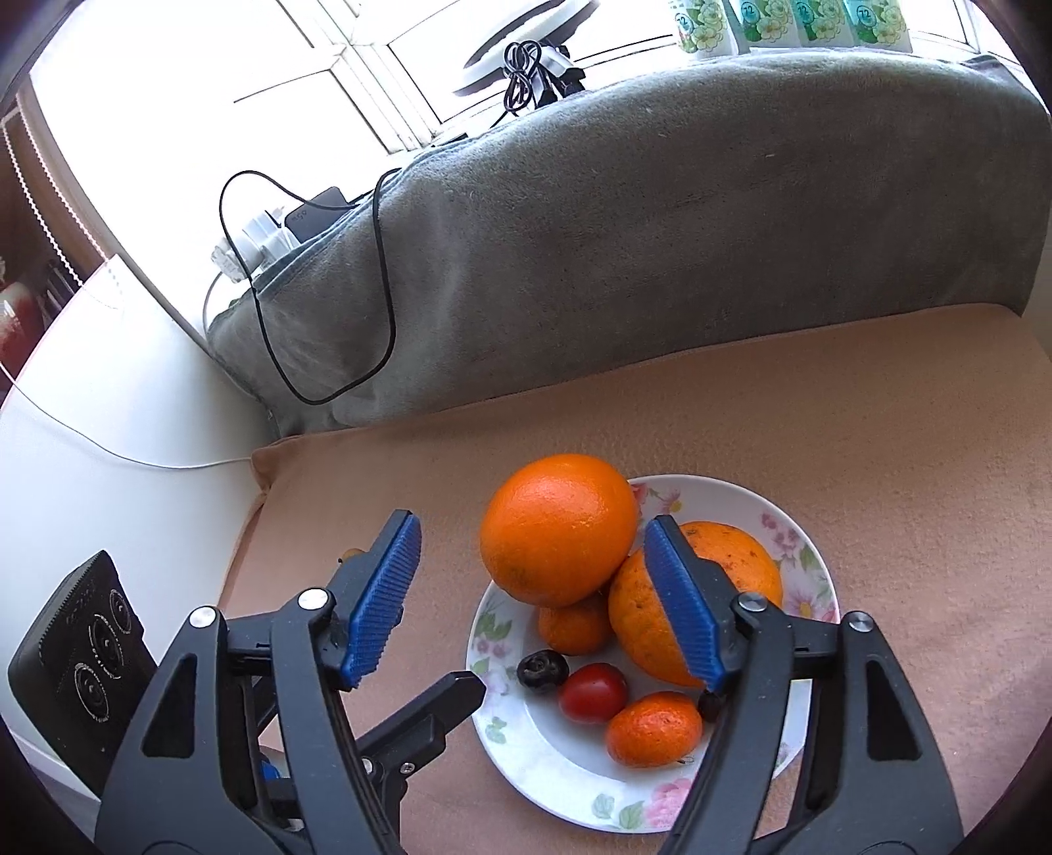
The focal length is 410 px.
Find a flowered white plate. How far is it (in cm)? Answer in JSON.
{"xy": [557, 761], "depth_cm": 13.9}
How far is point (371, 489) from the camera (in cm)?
35.6
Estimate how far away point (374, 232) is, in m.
0.231
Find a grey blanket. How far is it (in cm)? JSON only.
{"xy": [743, 197], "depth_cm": 16.4}
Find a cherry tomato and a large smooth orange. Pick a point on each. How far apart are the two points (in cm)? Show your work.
Cherry tomato: at (593, 696), depth: about 14.6 cm
Large smooth orange: at (557, 533), depth: about 15.3 cm
Difference in the image plane: about 8.0 cm
Depth difference = 15.3 - 14.6 = 0.7 cm
Total distance = sqrt(difference in the image plane^2 + depth difference^2) = sqrt(8.0^2 + 0.7^2) = 8.0 cm
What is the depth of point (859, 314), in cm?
20.0
